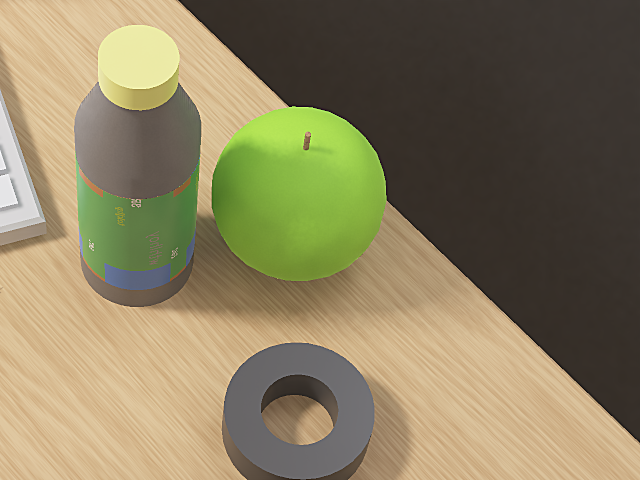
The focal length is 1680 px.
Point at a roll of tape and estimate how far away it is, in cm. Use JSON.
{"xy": [308, 380], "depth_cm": 70.1}
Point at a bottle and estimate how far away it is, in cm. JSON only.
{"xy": [137, 171], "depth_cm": 64.1}
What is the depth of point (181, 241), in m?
0.699
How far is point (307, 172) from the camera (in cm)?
69.1
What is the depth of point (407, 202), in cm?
151.6
